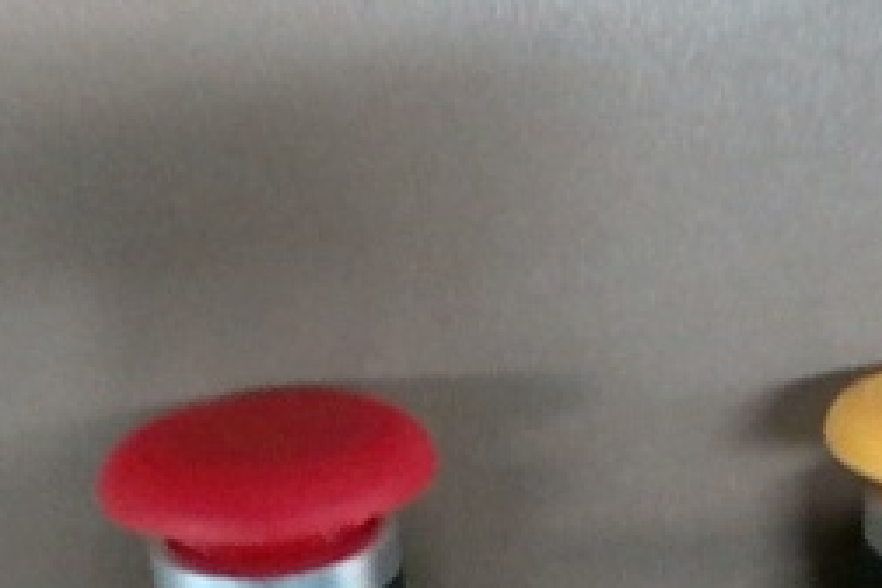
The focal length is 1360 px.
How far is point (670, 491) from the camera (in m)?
0.173
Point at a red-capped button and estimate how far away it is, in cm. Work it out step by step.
Location: (271, 481)
Endpoints: (99, 483), (425, 483)
Span in the image = 425 - 99 = 326 px
Physical span ≈ 3.6 cm
Depth = focal length × physical span / span in the image = 1360 × 3.6 / 326 = 15.0 cm
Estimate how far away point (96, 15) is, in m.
0.162
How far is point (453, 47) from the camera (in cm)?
16.2
